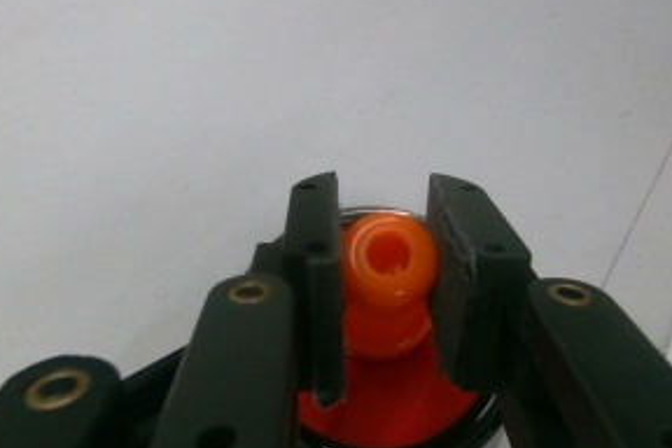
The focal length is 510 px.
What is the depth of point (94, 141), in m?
0.159
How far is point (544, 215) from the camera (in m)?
0.148
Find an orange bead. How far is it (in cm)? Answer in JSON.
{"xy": [390, 250], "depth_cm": 10.1}
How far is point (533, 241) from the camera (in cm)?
14.4
